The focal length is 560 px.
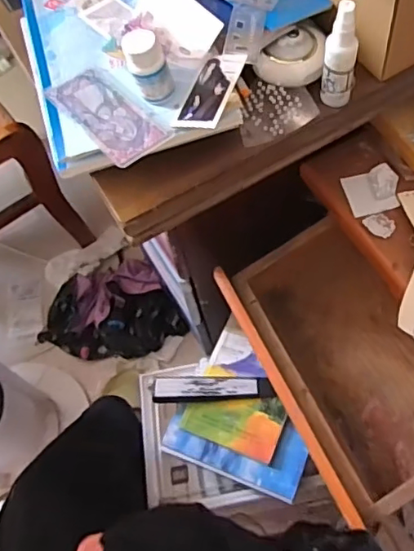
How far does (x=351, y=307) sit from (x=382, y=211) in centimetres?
18.5

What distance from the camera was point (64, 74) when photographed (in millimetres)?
568

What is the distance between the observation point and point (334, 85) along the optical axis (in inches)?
20.92

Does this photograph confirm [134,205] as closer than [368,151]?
Yes

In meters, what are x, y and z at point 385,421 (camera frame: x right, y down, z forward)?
(0.241, 0.197, 0.748)

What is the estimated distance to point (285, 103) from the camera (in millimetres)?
556

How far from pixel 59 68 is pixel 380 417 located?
588mm

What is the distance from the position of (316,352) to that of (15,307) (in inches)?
32.13

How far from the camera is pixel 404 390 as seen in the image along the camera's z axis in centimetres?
75.2

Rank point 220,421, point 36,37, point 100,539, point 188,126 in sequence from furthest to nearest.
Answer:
point 220,421, point 36,37, point 188,126, point 100,539

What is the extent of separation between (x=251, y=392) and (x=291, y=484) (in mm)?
142

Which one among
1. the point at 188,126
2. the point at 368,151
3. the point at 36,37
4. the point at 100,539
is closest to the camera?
the point at 100,539

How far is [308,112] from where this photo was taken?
54.5 cm

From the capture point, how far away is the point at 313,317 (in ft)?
2.711

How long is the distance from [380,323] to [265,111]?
1.237ft

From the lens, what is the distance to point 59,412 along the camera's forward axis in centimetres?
124.5

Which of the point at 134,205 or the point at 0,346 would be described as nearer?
the point at 134,205

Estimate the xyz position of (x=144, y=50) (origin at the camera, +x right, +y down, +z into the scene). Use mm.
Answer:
(-54, -197, 479)

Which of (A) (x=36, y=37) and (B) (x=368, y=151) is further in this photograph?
(B) (x=368, y=151)

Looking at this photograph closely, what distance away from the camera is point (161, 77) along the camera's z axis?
0.508 meters

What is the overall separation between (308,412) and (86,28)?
510 millimetres

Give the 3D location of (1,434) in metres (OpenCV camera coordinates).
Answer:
(-0.389, 0.302, 1.165)

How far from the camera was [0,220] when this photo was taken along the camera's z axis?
1199 mm
